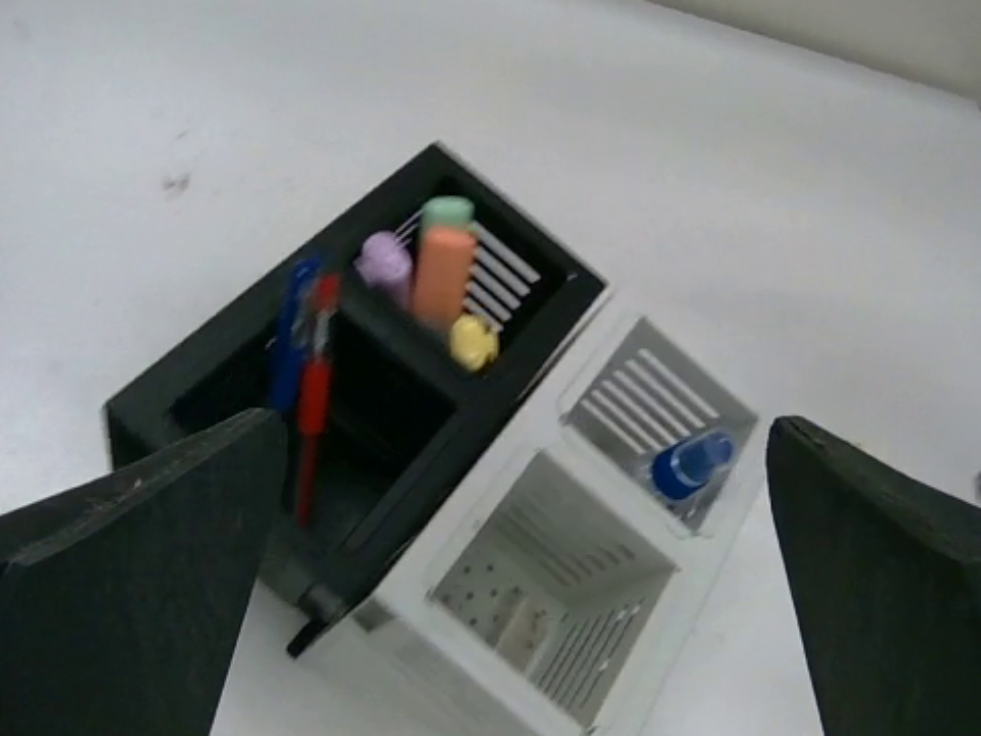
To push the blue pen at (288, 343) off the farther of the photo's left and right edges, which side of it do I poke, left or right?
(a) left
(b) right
a
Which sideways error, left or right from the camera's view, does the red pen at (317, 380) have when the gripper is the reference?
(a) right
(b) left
b
